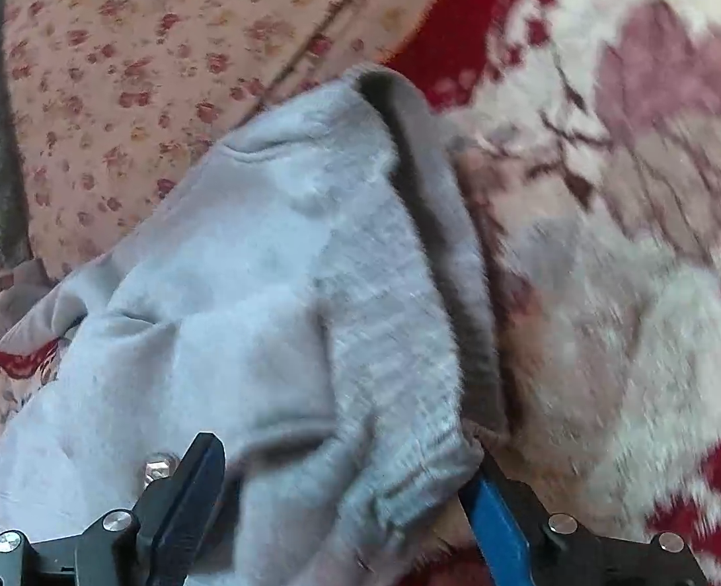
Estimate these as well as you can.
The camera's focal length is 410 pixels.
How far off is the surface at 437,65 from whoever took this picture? Its depth is about 13.3 inches.
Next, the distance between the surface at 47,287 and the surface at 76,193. The distance is about 7.8 inches.
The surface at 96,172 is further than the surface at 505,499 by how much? Looks like 15.2 inches.
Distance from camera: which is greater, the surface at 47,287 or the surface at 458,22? The surface at 47,287 is the more distant one.
